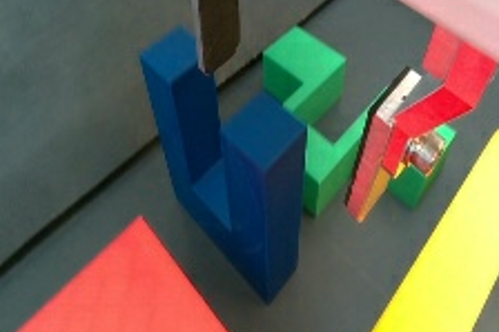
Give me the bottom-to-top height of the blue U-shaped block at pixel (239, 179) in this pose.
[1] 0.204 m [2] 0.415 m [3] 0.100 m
[3]

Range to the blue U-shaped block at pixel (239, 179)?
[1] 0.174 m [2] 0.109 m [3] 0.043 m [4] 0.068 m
[1]

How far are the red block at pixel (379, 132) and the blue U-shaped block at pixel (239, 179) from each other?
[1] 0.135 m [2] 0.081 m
[2]

